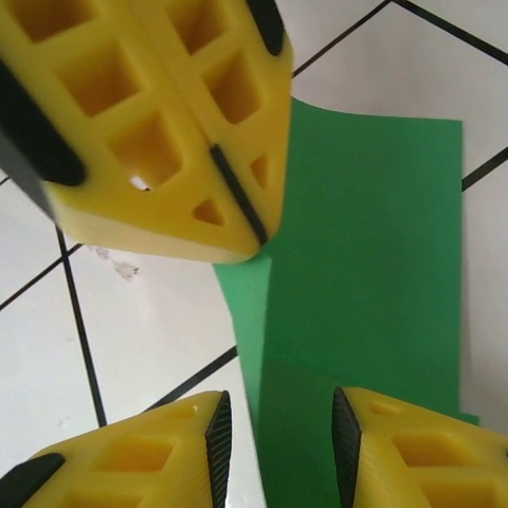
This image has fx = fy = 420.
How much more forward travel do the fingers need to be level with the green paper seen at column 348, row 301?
~4.7 centimeters
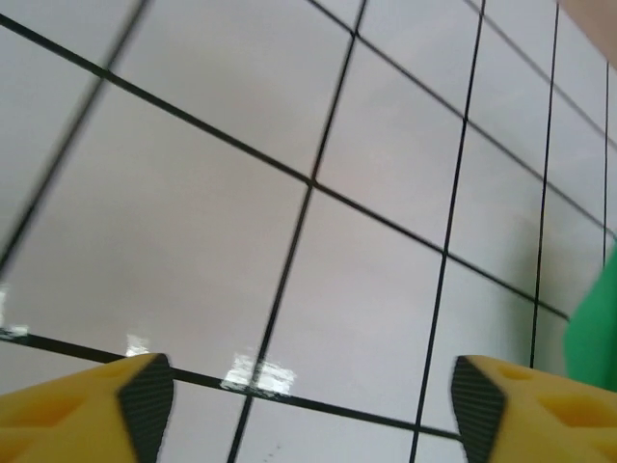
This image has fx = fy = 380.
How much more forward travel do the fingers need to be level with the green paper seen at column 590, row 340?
~9.7 centimeters
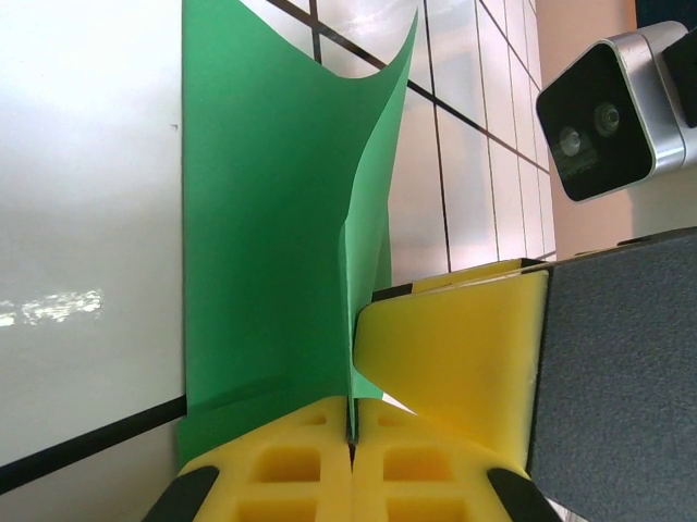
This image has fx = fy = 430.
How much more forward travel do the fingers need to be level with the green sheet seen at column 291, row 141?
~5.1 centimeters
